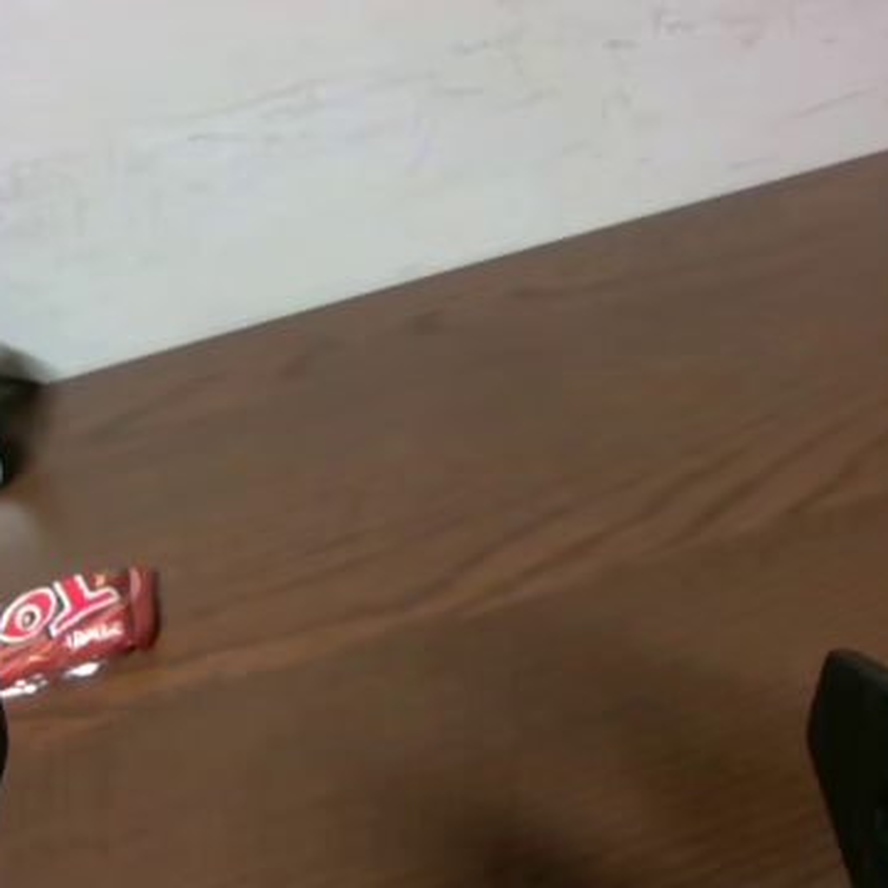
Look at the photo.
Measured from the fingertips, the red wrapper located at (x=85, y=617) is 28.0 cm away.
